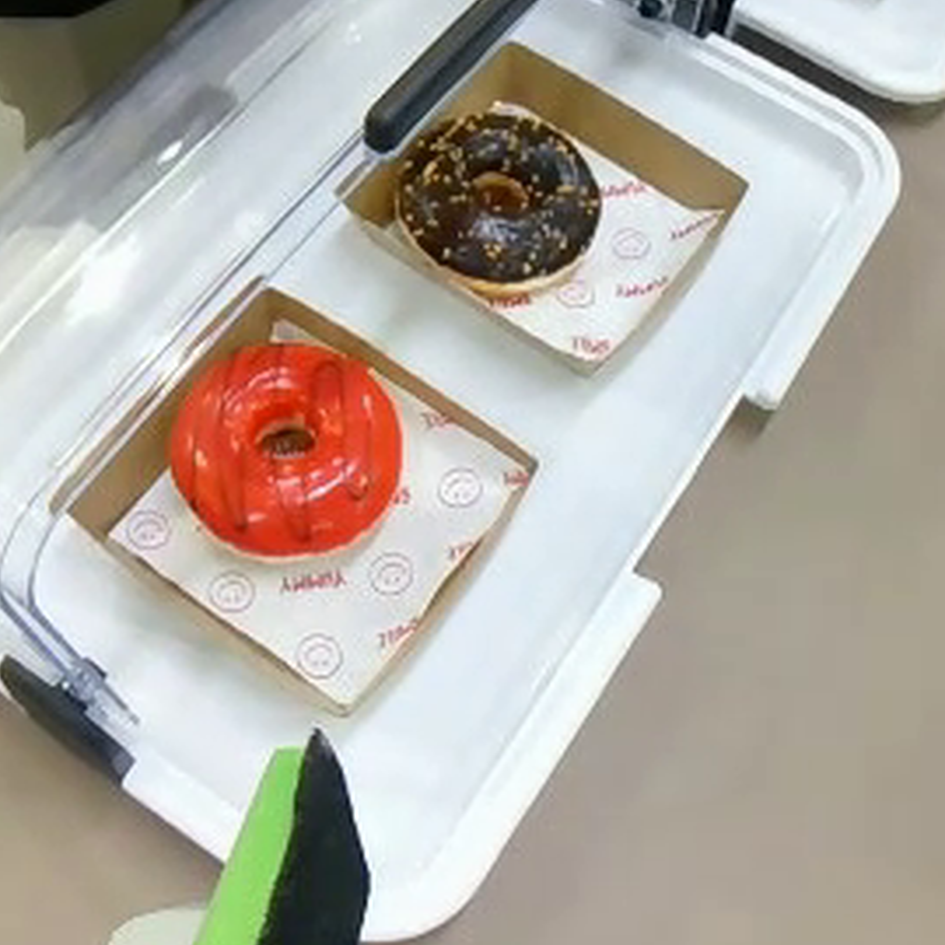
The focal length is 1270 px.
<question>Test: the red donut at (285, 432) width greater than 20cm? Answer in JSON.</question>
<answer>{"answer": false}</answer>
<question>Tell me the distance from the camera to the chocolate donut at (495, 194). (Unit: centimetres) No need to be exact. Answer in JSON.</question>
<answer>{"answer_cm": 57}</answer>
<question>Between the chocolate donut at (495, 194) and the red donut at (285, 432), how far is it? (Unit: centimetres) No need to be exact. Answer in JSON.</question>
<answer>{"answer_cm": 15}</answer>
